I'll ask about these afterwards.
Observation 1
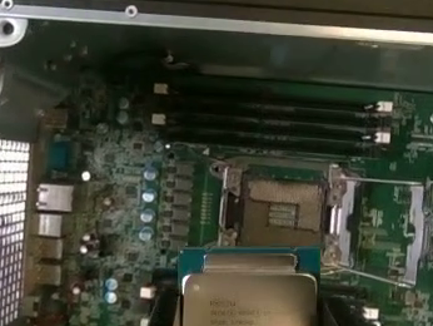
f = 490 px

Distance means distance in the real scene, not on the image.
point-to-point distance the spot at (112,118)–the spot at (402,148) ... 20.2 centimeters
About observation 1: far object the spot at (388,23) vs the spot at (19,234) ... the spot at (19,234)
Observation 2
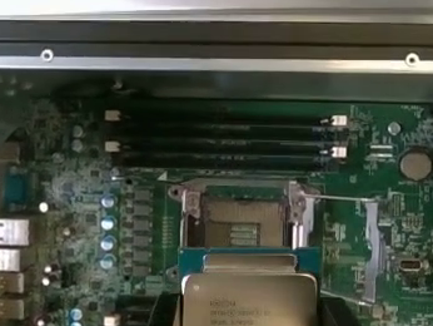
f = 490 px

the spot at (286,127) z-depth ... 33.3 centimeters
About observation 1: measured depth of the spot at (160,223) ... 34.2 centimeters
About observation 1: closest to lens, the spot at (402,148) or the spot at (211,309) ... the spot at (211,309)
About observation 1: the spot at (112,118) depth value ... 34.6 centimeters
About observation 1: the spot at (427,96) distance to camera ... 33.8 centimeters
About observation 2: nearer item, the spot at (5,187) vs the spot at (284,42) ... the spot at (284,42)
